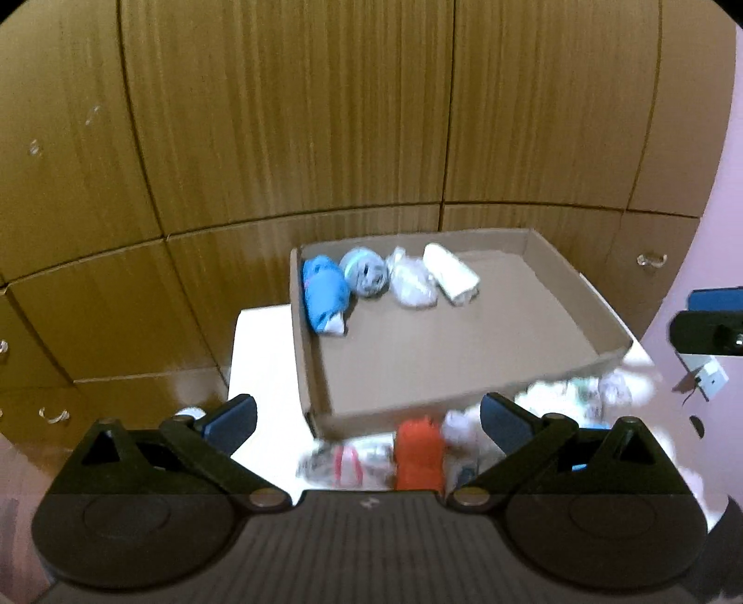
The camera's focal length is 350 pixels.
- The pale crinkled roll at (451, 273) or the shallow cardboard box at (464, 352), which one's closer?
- The shallow cardboard box.
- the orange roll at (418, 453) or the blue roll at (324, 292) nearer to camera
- The orange roll.
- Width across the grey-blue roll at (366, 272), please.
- 4.4 cm.
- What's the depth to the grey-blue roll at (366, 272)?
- 36.0 cm.
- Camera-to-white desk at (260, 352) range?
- 31.8 cm.
